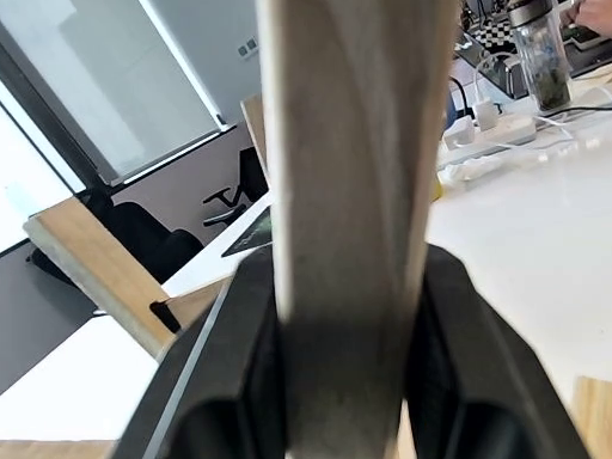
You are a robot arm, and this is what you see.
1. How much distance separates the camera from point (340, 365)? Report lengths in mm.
64 mm
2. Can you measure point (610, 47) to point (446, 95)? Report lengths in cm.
92.8 cm
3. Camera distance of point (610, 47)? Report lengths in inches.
26.8 in
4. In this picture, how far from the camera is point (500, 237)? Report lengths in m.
0.363 m
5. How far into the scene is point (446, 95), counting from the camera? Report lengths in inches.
2.1 in
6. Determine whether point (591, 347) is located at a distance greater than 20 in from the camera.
no
